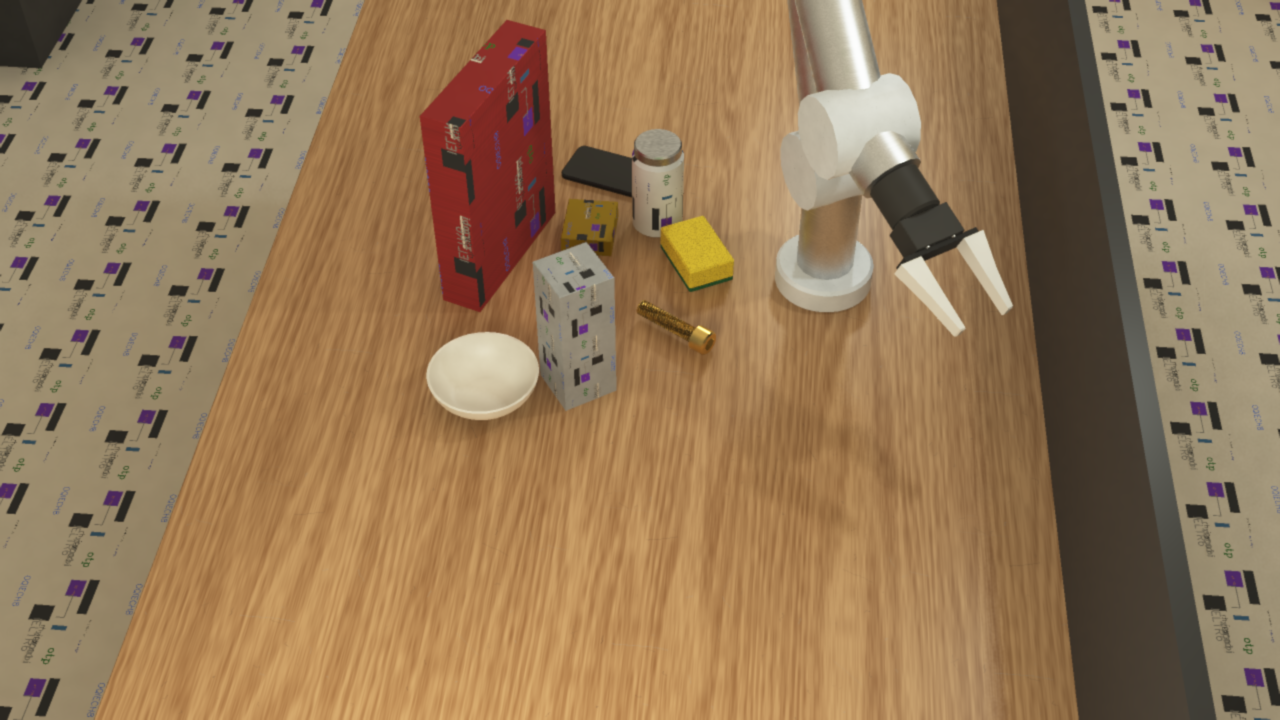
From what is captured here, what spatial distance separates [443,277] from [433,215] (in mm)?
99

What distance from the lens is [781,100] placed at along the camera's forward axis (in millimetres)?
2256

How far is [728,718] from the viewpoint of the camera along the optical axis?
1560 mm

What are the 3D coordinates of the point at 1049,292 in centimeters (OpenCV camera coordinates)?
(48.0, -7.9, 185.1)

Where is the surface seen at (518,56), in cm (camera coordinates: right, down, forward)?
(-14.2, -35.4, 184.2)

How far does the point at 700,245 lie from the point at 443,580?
1.863ft

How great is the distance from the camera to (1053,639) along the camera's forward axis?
1.623 meters

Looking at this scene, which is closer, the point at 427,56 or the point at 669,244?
the point at 669,244

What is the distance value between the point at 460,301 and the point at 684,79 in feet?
1.809

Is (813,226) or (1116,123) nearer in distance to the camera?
(813,226)

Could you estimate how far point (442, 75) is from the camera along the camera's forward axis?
90.51 inches

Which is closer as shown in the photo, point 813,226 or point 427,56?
point 813,226

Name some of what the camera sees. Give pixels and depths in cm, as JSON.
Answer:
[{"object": "jar", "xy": [657, 181], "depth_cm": 197.8}]

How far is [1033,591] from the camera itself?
1665 millimetres

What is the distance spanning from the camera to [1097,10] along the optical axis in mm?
3748

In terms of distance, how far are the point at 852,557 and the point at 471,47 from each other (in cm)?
105.3

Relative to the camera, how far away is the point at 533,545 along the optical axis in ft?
5.605

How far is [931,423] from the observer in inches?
72.00
